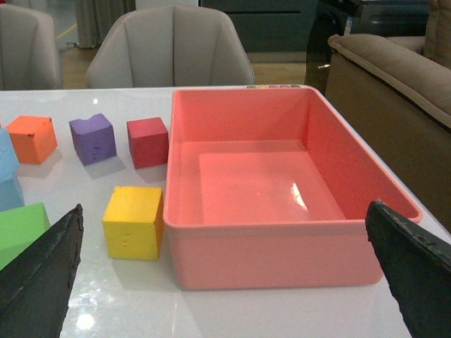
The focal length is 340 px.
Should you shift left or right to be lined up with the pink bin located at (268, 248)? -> right
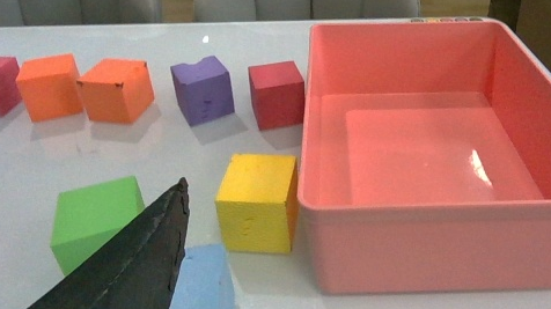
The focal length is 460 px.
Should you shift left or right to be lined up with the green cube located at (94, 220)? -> left
